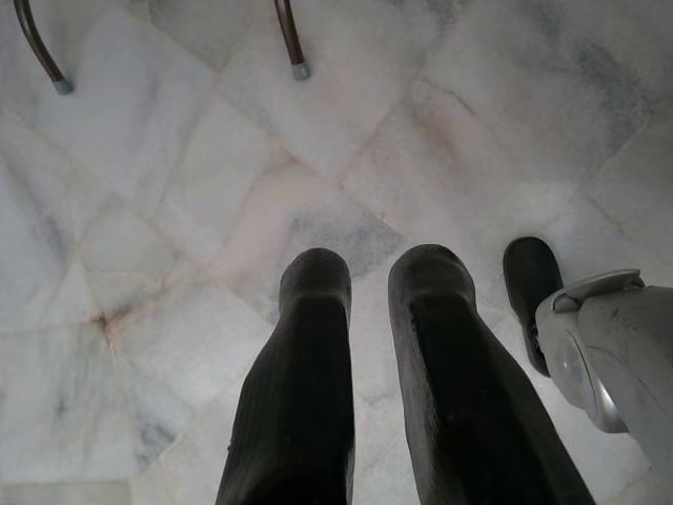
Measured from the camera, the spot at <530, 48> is 531 mm away.
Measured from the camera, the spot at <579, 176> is 532 mm away.
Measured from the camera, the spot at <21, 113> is 693 mm away.
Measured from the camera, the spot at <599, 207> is 530 mm away.
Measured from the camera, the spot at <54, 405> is 733 mm away.
